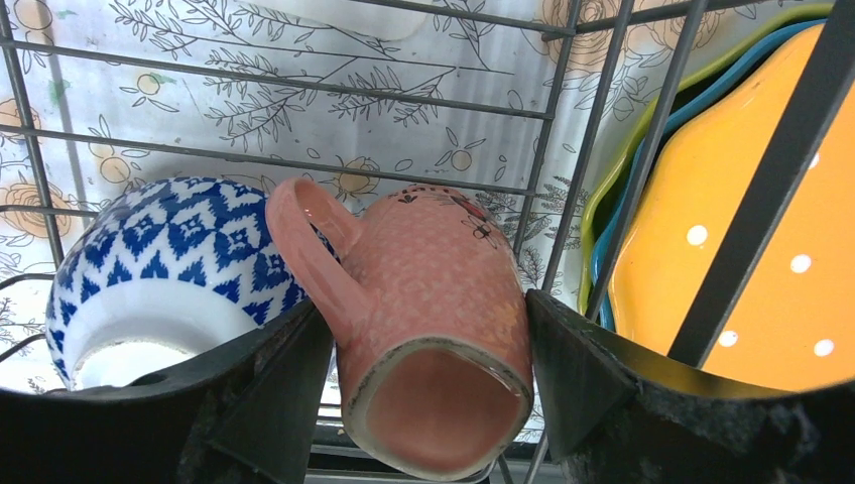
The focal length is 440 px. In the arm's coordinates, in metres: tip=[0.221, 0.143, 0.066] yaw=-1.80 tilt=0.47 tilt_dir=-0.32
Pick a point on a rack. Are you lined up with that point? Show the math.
Rack: at (829, 73)
Where the gripper would land: (429, 300)
Gap right in the picture ≈ 0.067 m
Gap up in the picture ≈ 0.074 m
Picture right, in the arm's axes = (cos(yaw), sin(yaw)) = (cos(-1.80), sin(-1.80)) = (-0.227, -0.974)
Picture up, in the arm's axes = (-sin(yaw), cos(yaw)) = (0.974, -0.227)
Move = gap right · picture right + gap up · picture up = 0.067 · (-0.227, -0.974) + 0.074 · (0.974, -0.227) = (0.057, -0.082) m
Goal = tip + move = (0.221, 0.143) + (0.057, -0.082) = (0.278, 0.061) m
Length of the move = √(0.057² + (-0.082)²) = 0.100 m
Lined up (within 0.02 m)? 0.100 ≥ 0.02, so no
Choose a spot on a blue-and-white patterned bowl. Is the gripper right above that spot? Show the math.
Blue-and-white patterned bowl: at (173, 279)
Where the gripper would land: (429, 300)
Gap right in the picture ≈ -0.081 m
Gap up in the picture ≈ 0.013 m
Picture right, in the arm's axes = (cos(yaw), sin(yaw)) = (cos(-1.80), sin(-1.80)) = (-0.227, -0.974)
Picture up, in the arm's axes = (-sin(yaw), cos(yaw)) = (0.974, -0.227)
Move = gap right · picture right + gap up · picture up = -0.081 · (-0.227, -0.974) + 0.013 · (0.974, -0.227) = (0.031, 0.076) m
Goal = tip + move = (0.221, 0.143) + (0.031, 0.076) = (0.252, 0.219) m
Length of the move = √(0.031² + 0.076²) = 0.082 m
Lined up (within 0.02 m)? 0.082 ≥ 0.02, so no
